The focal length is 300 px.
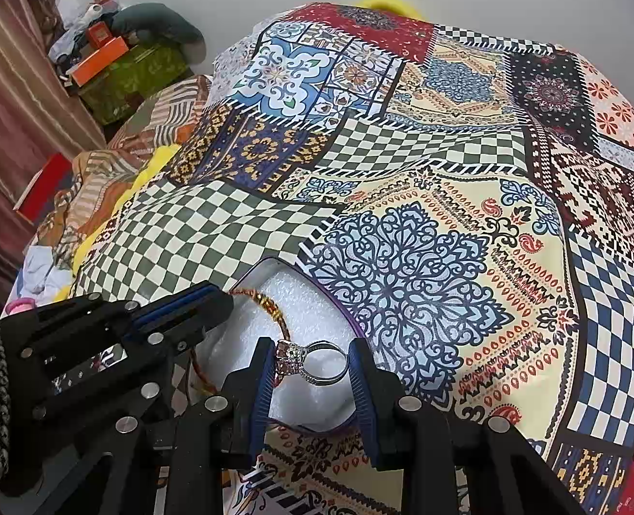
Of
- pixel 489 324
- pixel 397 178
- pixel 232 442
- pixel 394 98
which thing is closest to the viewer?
pixel 232 442

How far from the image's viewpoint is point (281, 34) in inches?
13.55

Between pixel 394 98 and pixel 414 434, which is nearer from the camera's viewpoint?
pixel 414 434

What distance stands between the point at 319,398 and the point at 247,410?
0.205 feet

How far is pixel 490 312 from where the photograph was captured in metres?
0.141

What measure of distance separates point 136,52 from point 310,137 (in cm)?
131.7

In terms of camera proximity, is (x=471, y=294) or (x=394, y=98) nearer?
(x=471, y=294)

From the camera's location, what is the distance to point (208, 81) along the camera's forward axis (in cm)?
69.9

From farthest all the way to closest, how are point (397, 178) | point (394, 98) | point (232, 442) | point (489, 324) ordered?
point (394, 98) > point (397, 178) > point (489, 324) > point (232, 442)

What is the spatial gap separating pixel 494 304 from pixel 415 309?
4.6 centimetres

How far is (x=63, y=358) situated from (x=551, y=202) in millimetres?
313

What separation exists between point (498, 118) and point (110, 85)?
4.859 ft

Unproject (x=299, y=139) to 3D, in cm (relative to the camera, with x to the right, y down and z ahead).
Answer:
(-1.9, -13.5, 32.3)

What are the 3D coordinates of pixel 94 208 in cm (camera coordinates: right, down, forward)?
(-53.4, -12.7, 57.0)

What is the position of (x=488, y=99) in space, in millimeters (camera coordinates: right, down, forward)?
(242, -226, 326)

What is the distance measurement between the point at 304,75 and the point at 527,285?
0.354 metres

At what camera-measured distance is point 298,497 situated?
0.108m

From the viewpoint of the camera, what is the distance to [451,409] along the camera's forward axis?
0.117m

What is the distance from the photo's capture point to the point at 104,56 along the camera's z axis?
813 mm

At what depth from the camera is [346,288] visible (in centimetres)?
17.6

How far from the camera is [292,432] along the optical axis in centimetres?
14.5

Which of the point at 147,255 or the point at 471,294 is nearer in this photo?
the point at 471,294

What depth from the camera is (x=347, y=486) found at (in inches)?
4.13
